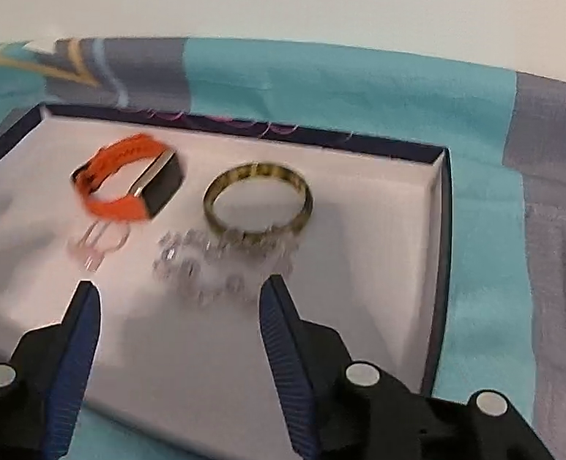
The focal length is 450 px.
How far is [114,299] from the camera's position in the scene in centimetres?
21.5

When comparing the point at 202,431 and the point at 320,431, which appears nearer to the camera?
the point at 320,431

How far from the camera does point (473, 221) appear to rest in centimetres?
24.1

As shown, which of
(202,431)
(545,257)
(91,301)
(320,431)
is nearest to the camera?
(320,431)

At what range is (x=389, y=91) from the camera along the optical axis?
0.302 m

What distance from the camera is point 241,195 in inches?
10.35

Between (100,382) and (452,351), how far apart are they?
16.0 centimetres

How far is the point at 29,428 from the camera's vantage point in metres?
0.062

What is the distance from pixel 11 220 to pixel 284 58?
225mm

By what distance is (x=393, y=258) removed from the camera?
23.0cm

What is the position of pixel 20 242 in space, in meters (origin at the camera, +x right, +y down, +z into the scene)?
(-0.159, 0.011, 0.241)

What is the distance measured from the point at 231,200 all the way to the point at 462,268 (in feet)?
0.447

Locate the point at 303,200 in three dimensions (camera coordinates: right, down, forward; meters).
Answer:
(0.012, -0.017, 0.258)

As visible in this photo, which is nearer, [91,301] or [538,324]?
[91,301]

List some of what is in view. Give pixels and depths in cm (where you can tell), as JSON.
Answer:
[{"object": "shallow white box", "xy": [388, 334], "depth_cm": 20.1}, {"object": "orange watch band", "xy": [128, 184]}, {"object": "clear bead bracelet", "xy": [220, 261]}, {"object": "mottled bangle", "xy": [258, 200]}]

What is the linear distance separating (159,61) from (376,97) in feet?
0.576

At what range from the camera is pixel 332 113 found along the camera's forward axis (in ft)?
1.062

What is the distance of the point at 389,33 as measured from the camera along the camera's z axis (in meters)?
0.292
